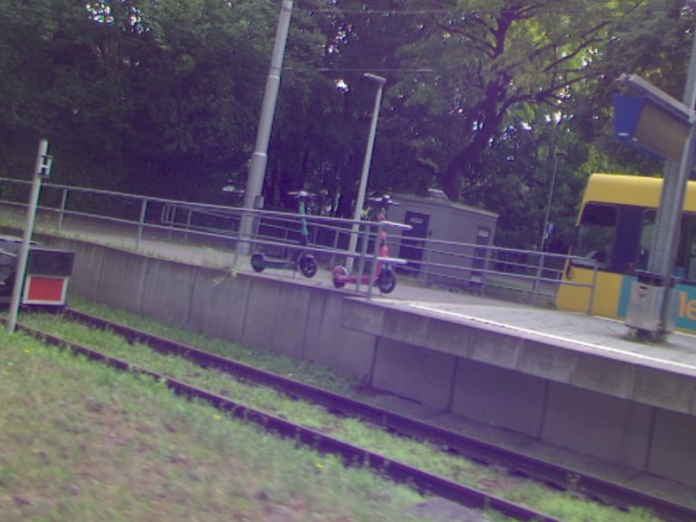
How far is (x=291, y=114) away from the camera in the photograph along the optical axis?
31.0 meters

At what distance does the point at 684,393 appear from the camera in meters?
7.80

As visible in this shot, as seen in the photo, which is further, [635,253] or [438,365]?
[635,253]

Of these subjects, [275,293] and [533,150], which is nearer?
[275,293]

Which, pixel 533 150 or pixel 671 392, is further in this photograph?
pixel 533 150

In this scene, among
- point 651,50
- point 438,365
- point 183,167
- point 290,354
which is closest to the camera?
point 438,365

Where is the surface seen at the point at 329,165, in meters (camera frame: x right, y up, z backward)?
(-0.69, 3.44, -32.46)

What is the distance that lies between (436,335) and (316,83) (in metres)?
22.0

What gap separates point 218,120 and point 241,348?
17.3 m

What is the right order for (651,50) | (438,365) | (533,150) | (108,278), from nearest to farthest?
(438,365)
(108,278)
(651,50)
(533,150)

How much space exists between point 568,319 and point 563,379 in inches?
181

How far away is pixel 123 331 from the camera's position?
39.7ft

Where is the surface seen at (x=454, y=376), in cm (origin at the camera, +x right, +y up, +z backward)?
(125, -128, -1021)

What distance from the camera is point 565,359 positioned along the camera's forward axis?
28.0 ft

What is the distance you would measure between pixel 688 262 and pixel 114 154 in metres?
17.2

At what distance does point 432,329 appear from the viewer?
9.63m

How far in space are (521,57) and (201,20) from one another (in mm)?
10845

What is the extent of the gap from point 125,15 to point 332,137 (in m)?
9.62

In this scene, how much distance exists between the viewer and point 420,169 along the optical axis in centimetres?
3431

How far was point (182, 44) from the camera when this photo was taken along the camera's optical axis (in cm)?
2790

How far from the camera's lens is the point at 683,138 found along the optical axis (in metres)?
10.6

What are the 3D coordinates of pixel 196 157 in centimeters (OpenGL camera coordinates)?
(-483, 321, -2817)

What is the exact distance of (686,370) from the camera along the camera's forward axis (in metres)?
7.97
